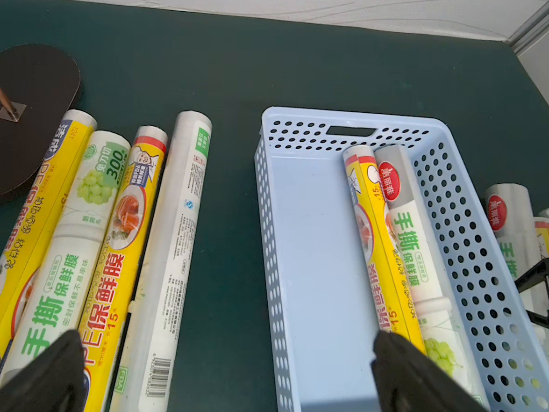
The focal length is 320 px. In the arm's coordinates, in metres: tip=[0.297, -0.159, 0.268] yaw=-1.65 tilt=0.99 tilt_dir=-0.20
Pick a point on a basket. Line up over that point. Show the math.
Basket: at (324, 326)
Going straight down, the gripper lands at: (187, 360)
Error right in the image ≈ 0.150 m
Error up in the image ≈ 0.031 m
Image right, in the arm's axes = (cos(yaw), sin(yaw)) = (cos(-1.65), sin(-1.65)) = (-0.079, -0.997)
Image up, in the arm's axes = (-sin(yaw), cos(yaw)) = (0.997, -0.079)
Move = error right × image right + error up × image up = 0.150 × (-0.079, -0.997) + 0.031 × (0.997, -0.079) = (0.019, -0.152) m
New position = tip + move = (0.297, -0.159) + (0.019, -0.152) = (0.316, -0.311) m
Distance to move = √(0.019² + (-0.152)²) = 0.153 m
Already lined up (within 0.02 m)? 0.153 ≥ 0.02, so no
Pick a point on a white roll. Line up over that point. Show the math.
White roll: at (140, 398)
Going straight down, the gripper lands at: (187, 360)
Error right in the image ≈ -0.040 m
Error up in the image ≈ -0.026 m
Image right, in the arm's axes = (cos(yaw), sin(yaw)) = (cos(-1.65), sin(-1.65)) = (-0.079, -0.997)
Image up, in the arm's axes = (-sin(yaw), cos(yaw)) = (0.997, -0.079)
Move = error right × image right + error up × image up = -0.040 × (-0.079, -0.997) + (-0.026) × (0.997, -0.079) = (-0.023, 0.042) m
New position = tip + move = (0.297, -0.159) + (-0.023, 0.042) = (0.274, -0.117) m
Distance to move = √((-0.023)² + 0.042²) = 0.048 m
Already lined up (within 0.02 m)? 0.048 ≥ 0.02, so no
